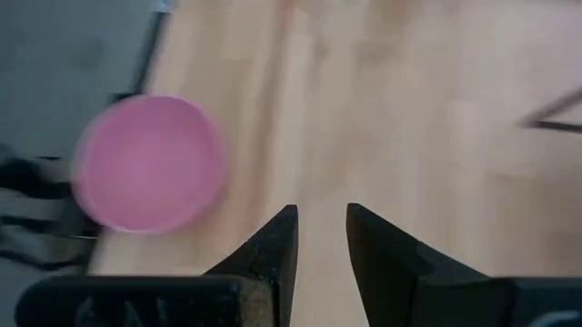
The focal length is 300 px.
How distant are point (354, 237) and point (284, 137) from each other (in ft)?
0.964

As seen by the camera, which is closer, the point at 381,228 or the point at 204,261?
the point at 381,228

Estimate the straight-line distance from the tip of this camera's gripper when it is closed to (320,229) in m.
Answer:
0.245

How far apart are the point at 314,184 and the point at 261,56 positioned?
0.200 m

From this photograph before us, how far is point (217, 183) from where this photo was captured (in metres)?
0.307

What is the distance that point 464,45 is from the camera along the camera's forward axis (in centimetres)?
41.1

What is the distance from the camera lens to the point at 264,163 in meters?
0.371

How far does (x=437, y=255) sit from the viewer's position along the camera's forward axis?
2.62 inches

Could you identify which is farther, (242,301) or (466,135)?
(466,135)

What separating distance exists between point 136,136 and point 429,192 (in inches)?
14.04

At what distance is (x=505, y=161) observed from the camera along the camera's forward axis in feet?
1.189

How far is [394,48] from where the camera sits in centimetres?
41.4

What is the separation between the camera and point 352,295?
12.81 inches

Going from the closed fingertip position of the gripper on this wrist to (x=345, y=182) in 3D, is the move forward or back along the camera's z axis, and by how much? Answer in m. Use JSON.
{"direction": "forward", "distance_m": 0.253}

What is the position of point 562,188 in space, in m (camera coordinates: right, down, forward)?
(0.325, 0.027, 0.350)

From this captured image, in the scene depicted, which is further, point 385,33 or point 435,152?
point 385,33

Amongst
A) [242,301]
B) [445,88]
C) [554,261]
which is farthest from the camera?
[445,88]

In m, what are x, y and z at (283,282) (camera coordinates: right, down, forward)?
(-0.002, 0.027, 0.067)

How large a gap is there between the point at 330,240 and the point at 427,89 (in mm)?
240

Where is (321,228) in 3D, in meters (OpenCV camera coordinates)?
(0.035, 0.074, 0.347)

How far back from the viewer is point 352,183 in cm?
36.1

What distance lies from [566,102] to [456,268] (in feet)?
1.536

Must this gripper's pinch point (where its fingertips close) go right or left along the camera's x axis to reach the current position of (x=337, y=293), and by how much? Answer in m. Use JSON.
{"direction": "right", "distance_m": 0.041}

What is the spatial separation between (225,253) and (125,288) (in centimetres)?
32.5

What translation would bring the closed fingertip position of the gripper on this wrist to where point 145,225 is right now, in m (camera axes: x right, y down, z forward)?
(-0.161, 0.043, 0.193)

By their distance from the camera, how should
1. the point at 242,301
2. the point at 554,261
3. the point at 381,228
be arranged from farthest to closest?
the point at 554,261 > the point at 381,228 > the point at 242,301

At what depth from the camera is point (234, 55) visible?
16.52 inches
